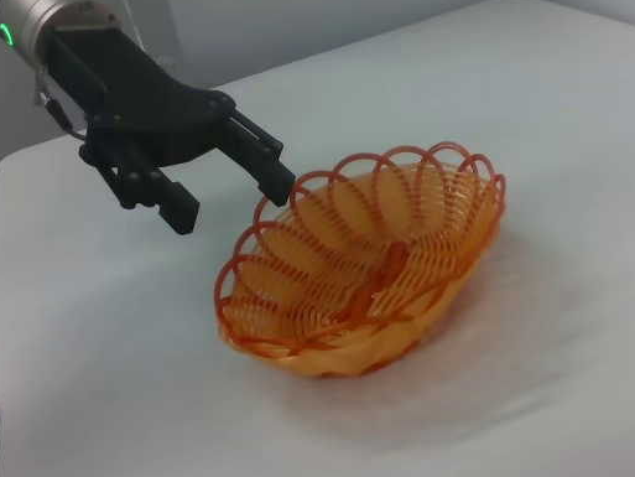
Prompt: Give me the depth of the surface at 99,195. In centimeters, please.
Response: The camera is 64.8cm from the surface at 99,195.

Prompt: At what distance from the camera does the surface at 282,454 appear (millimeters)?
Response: Roughly 337mm.

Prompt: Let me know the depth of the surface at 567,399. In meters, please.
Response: The camera is 0.331m from the surface at 567,399.

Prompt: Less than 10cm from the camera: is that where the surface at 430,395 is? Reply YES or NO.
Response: NO

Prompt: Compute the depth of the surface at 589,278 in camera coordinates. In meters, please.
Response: Close to 0.399m.

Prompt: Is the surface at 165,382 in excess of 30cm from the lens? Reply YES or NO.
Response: YES

